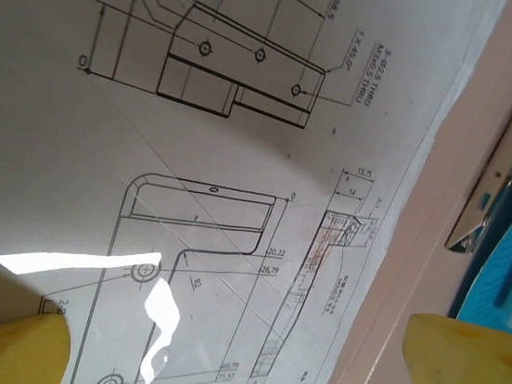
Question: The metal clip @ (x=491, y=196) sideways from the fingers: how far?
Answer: right by 122 mm

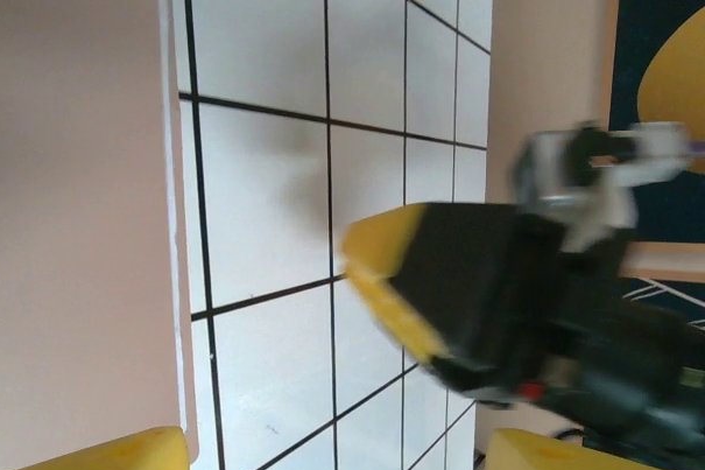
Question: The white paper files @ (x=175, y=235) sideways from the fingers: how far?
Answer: left by 71 mm

